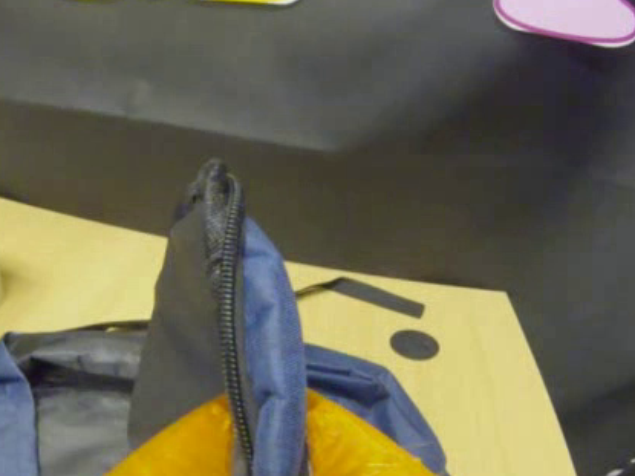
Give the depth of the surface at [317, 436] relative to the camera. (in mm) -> Approx. 115 mm
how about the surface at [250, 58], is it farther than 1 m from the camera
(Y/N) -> N
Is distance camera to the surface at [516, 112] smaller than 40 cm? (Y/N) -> N
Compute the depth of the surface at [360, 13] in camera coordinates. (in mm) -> Approx. 493 mm
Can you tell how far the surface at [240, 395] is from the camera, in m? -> Approx. 0.122 m
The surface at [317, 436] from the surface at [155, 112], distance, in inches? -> Approx. 22.1 in
